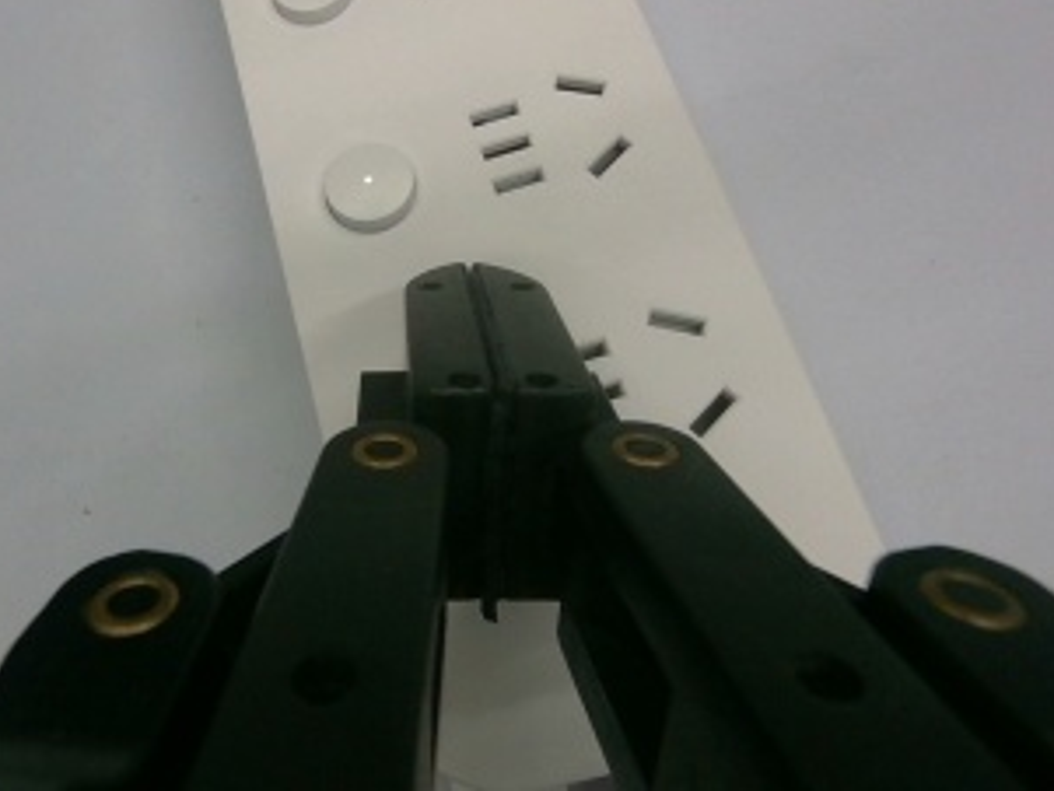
will need to grip the round button, how wide is it
(in mm)

15 millimeters

Need depth of the power strip from the camera. (in mm)

131 millimeters

How much distance lies between the power strip @ (x=498, y=145) and the round button @ (x=369, y=183), point to point (mm)?

24 millimeters

